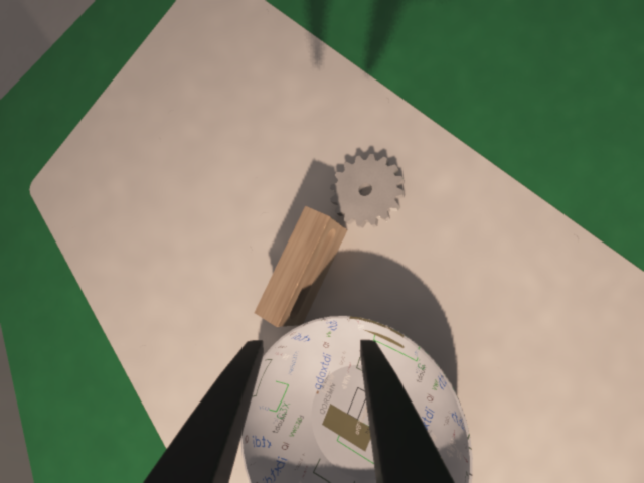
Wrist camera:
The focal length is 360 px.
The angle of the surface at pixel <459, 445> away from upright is 33 degrees.
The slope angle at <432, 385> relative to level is 41 degrees.
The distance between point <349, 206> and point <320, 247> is 4.6 cm.
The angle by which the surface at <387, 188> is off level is 0 degrees.
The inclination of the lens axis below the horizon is 66 degrees.
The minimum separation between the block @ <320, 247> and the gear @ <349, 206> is 0.4 cm.
